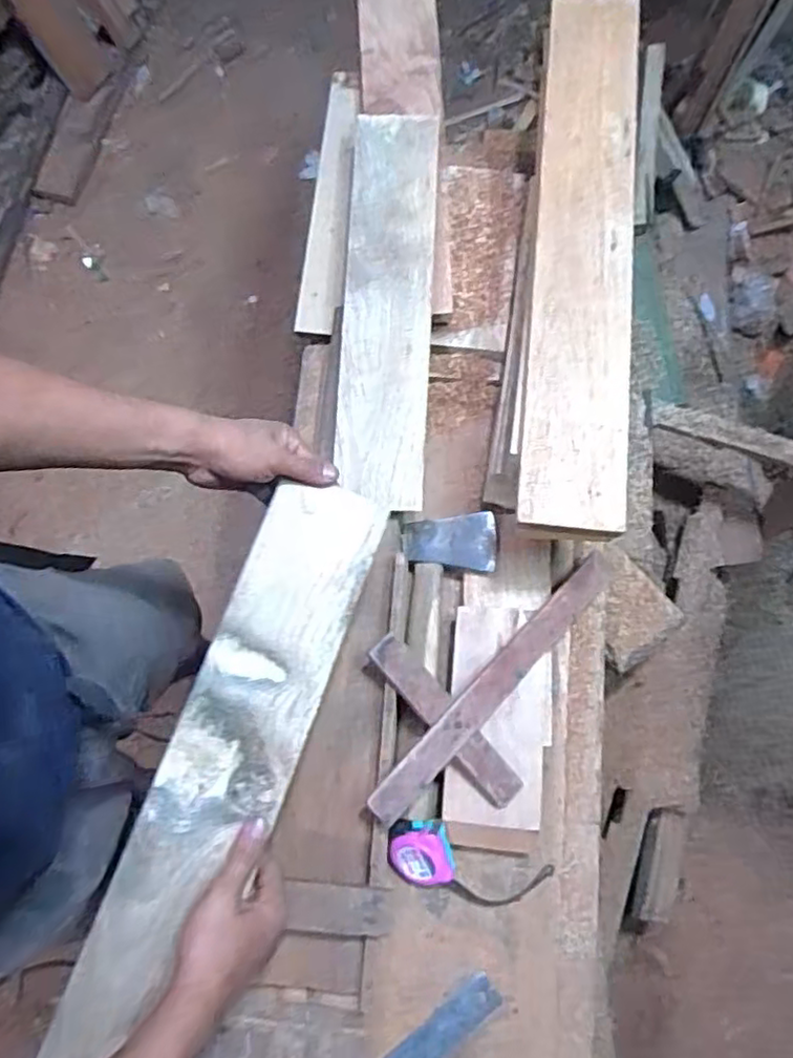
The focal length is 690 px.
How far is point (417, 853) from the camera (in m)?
0.715
